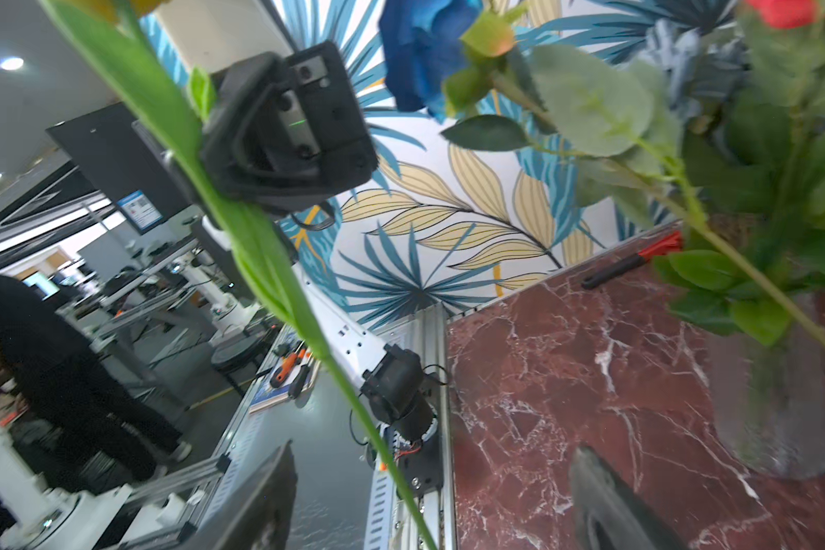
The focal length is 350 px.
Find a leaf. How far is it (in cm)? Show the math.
Pixel: (599, 104)
Opposite edges: (563, 135), (605, 62)
Size in the image = sqrt((605 - 563)**2 + (135 - 62)**2) = 84 px
Actual size ~ 3.5 cm
Distance = focal length * actual size / size in the image = 350 * 3.5 / 84 = 14.6 cm
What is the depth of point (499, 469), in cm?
46.6
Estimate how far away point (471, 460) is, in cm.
49.5
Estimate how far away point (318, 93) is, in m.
0.178
